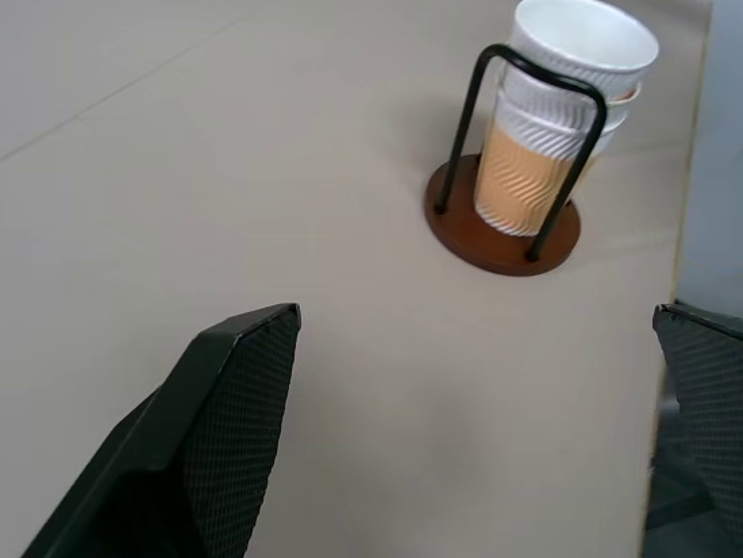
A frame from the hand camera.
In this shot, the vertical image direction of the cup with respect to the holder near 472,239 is up.
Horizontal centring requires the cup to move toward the left.
